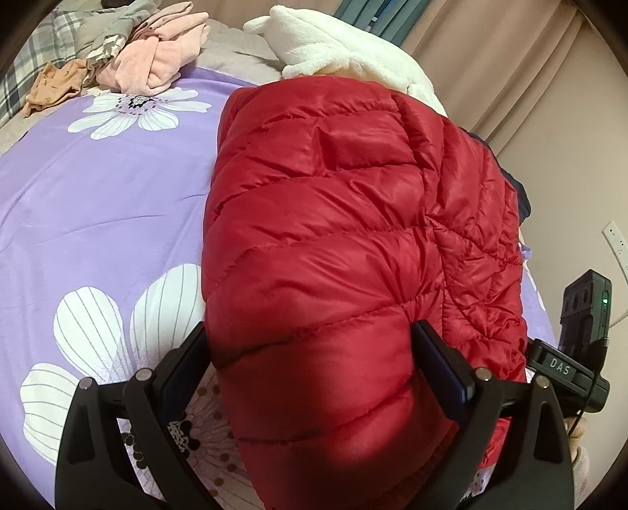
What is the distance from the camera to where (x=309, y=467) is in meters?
0.061

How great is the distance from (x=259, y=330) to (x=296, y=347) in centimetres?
1.4

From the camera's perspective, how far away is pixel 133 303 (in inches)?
5.53

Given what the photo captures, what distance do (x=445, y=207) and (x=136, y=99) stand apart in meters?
0.477

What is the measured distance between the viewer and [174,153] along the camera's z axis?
0.794 ft

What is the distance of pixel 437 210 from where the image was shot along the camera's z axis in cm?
10.6

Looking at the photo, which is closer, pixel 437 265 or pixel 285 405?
pixel 285 405

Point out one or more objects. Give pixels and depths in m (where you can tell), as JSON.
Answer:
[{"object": "white fleece", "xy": [353, 67], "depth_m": 0.373}, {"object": "purple flowered bedsheet", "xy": [98, 216]}, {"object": "red puffer jacket", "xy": [334, 235]}]

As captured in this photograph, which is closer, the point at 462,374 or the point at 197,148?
the point at 462,374

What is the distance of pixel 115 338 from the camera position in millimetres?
119

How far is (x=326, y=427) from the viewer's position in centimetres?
6.8

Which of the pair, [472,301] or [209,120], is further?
[209,120]

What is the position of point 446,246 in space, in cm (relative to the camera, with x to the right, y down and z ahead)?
(6.5, -0.6, 11.0)

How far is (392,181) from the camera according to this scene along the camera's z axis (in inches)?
3.75

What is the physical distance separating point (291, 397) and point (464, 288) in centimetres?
10.4

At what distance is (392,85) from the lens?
1.348ft

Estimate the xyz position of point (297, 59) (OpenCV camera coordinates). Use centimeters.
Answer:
(-3.7, -40.0, 36.5)

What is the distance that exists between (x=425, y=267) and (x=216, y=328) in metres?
0.094
